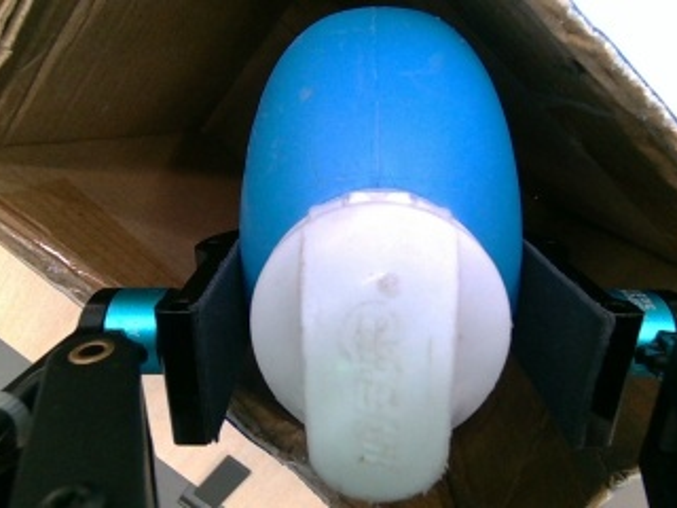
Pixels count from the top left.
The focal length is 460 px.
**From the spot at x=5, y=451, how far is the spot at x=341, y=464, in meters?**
0.046 m

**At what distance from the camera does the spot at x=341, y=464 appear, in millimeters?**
63 mm

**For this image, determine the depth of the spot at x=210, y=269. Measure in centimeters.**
8.4 cm

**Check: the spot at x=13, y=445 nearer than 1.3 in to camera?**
No

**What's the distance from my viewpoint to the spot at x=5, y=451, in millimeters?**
62 mm

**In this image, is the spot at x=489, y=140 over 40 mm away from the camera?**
Yes

